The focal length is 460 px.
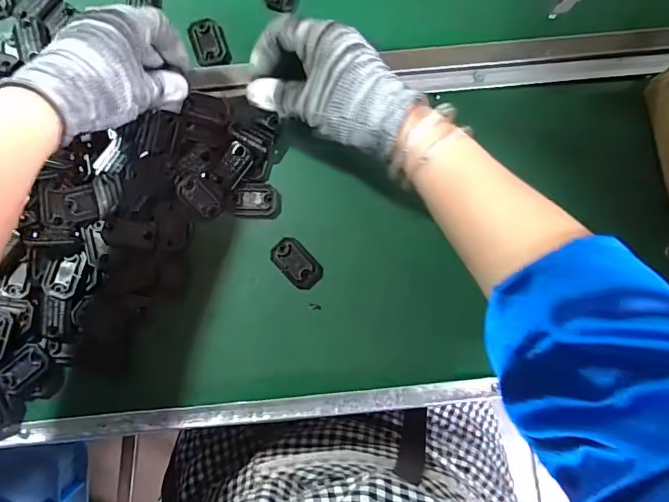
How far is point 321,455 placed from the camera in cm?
42.1

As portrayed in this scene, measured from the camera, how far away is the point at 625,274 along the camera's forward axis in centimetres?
26.5

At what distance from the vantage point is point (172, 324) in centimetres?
37.5

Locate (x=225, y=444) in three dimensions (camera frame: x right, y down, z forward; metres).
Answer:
(-0.114, 0.200, 0.463)

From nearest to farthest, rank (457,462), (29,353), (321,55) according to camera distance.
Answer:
(321,55) → (29,353) → (457,462)

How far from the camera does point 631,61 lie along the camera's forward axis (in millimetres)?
433

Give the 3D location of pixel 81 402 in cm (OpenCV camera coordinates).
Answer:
(-20.8, 12.4, 36.0)

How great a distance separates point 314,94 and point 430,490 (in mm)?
331

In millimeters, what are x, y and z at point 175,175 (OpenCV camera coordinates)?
(-134, -63, 376)

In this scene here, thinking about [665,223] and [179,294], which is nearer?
[179,294]

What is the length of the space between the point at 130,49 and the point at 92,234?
148 millimetres

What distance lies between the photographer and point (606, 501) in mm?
225

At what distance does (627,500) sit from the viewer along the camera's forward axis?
0.217 metres

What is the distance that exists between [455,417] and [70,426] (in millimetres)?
386

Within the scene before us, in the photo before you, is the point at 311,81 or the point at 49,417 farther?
the point at 49,417

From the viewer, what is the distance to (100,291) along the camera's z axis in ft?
1.188

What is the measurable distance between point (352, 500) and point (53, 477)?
0.480 metres

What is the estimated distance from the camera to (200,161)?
388 mm

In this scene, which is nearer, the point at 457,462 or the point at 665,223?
the point at 665,223

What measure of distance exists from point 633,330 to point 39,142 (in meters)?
0.341

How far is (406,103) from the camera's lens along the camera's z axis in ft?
0.992

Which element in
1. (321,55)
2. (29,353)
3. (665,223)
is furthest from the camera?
(665,223)

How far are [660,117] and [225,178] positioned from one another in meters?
0.376
